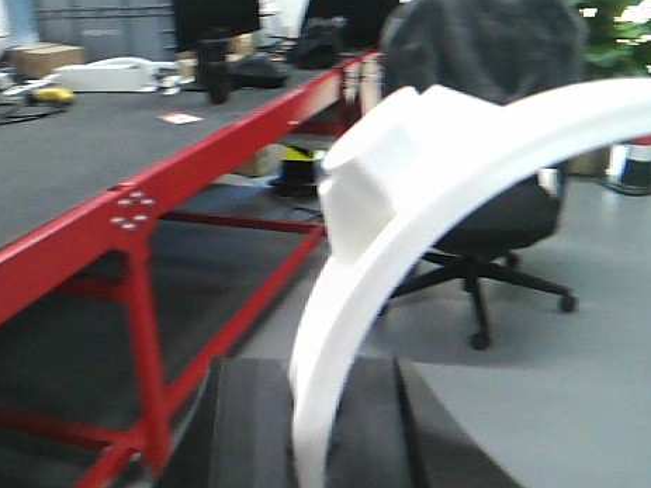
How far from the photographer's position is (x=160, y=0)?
2419mm

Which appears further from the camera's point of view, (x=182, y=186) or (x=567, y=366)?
(x=567, y=366)

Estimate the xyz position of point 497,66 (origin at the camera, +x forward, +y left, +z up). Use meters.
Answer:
(2.249, -0.547, 0.568)

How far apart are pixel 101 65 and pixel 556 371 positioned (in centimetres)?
166.5

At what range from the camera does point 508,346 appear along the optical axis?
6.926 ft

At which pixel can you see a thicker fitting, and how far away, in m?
[374, 173], 0.103 m

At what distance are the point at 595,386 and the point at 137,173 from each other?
1326 mm

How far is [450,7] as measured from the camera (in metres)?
2.223

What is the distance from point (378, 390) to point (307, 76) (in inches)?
89.15

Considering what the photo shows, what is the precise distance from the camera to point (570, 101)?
3.74 inches

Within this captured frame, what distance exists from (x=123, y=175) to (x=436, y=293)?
1.366 metres

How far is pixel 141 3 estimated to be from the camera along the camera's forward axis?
2.453 m

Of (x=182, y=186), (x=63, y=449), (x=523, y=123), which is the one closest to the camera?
(x=523, y=123)

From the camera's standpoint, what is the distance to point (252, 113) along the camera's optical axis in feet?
6.035

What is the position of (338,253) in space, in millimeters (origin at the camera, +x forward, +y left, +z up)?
(107, -2, -2)

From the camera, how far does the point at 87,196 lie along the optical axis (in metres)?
1.258

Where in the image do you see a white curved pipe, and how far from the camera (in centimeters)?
(450, 173), 9.8 centimeters

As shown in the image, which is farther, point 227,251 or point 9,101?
point 227,251

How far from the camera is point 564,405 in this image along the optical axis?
1852 mm
